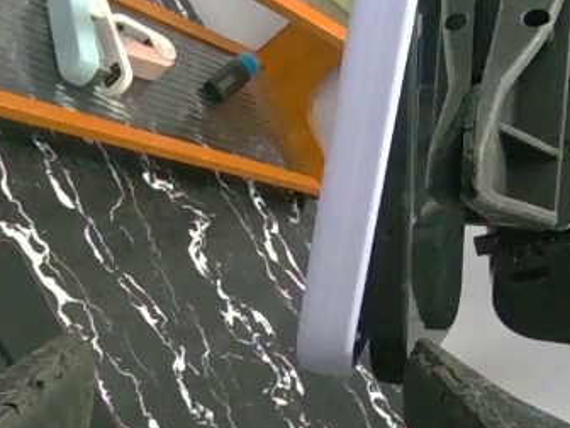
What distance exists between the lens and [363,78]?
14.1 cm

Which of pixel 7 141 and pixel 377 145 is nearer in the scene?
pixel 377 145

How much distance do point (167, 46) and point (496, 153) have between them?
1.493ft

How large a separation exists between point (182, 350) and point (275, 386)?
0.10m

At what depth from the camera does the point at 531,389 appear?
30.49 inches

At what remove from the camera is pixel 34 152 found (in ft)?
1.63

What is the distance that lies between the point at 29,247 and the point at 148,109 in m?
0.21

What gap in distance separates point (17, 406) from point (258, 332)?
1.598 feet

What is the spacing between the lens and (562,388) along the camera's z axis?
2.496 ft

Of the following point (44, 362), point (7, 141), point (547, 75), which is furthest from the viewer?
point (7, 141)

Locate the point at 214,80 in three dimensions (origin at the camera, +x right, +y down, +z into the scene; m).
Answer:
(-0.067, -0.125, 0.699)

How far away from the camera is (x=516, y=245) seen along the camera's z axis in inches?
13.43

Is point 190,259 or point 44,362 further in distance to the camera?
point 190,259

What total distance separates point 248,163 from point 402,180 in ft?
1.69

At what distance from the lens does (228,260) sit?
23.81 inches

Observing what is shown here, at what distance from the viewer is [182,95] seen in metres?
0.67

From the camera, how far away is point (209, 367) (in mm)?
512

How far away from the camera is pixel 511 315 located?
35.7 cm

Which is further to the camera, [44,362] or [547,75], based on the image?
[547,75]

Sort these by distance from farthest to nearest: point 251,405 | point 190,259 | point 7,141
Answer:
point 190,259 → point 251,405 → point 7,141

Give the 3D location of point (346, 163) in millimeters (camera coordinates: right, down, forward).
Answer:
(12, -9, 143)

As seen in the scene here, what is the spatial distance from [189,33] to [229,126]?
4.13 inches

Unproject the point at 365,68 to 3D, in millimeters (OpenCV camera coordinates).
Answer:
(15, -27, 141)
